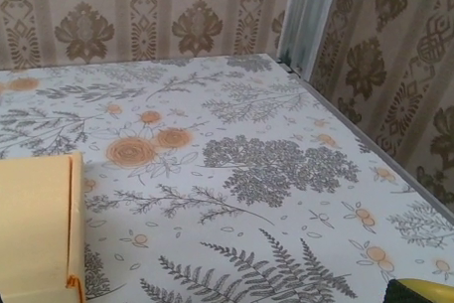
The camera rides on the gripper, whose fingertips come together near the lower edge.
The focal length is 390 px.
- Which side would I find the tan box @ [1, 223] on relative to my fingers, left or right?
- Left
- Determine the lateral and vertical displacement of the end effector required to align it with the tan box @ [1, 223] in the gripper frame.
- 9.9 centimetres to the left, 4.6 centimetres down
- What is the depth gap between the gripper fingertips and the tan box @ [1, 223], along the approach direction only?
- About 9.8 centimetres
